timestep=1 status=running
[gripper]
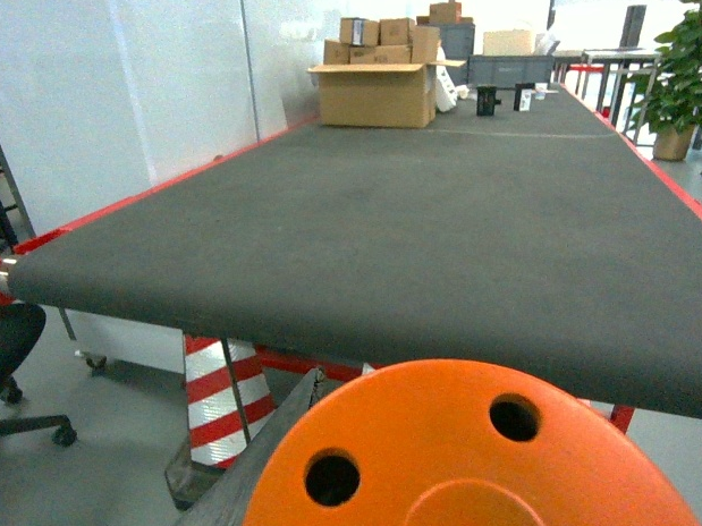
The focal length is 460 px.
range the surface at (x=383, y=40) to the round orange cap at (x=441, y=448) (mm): 2023
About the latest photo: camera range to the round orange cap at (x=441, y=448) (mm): 68
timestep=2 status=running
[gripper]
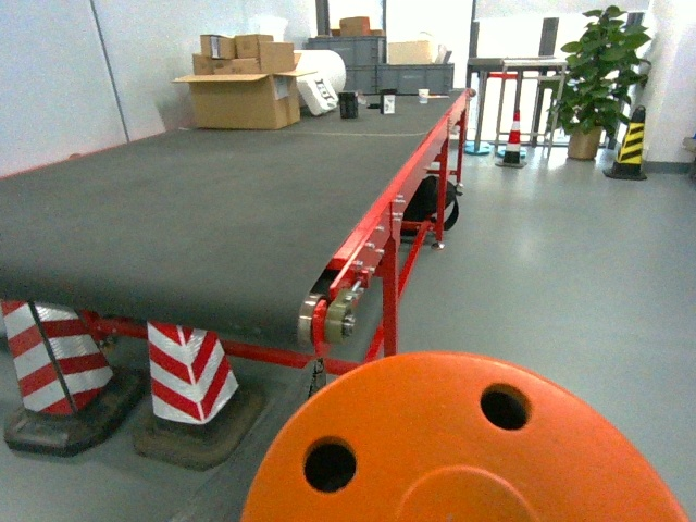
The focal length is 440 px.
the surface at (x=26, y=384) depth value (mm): 1364
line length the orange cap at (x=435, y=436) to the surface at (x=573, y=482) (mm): 23
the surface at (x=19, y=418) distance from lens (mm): 1437
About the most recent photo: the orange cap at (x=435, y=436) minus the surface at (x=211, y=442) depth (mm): -1282
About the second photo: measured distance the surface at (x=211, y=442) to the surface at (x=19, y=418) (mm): 670
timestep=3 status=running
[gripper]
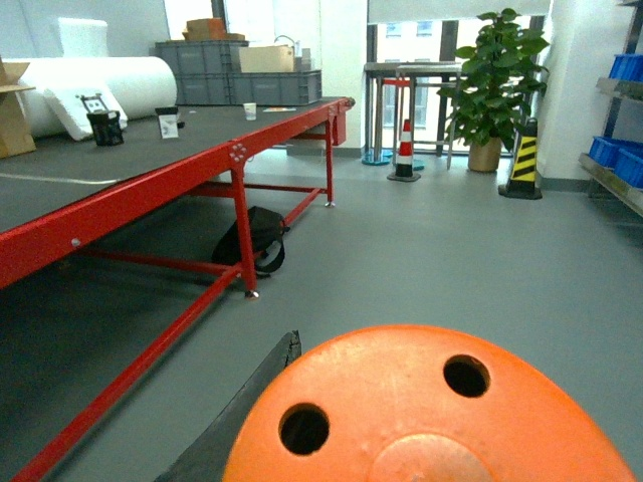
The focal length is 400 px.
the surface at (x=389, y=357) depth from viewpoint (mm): 85
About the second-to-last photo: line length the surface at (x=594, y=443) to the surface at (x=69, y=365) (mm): 1625
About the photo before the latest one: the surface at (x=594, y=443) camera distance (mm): 73
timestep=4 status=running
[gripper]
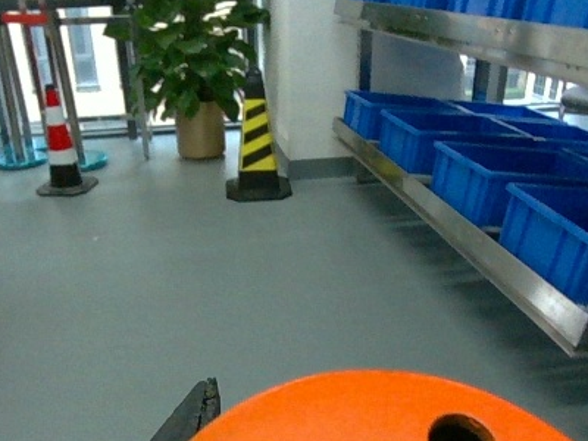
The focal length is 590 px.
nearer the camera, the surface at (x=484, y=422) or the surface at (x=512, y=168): surface at (x=484, y=422)
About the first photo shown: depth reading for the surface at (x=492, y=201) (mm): 1040
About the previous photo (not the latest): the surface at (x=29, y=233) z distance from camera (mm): 908
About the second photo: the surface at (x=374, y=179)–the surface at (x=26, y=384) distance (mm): 1258
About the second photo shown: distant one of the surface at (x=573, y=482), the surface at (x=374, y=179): surface at (x=374, y=179)
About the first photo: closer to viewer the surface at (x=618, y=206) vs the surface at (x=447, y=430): surface at (x=447, y=430)
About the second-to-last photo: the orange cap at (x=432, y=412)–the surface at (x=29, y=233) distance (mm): 1087
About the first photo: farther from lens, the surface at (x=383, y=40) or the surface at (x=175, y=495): surface at (x=383, y=40)
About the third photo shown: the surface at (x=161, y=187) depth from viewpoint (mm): 1318
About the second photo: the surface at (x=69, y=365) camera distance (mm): 1368
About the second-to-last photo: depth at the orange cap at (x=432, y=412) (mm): 74
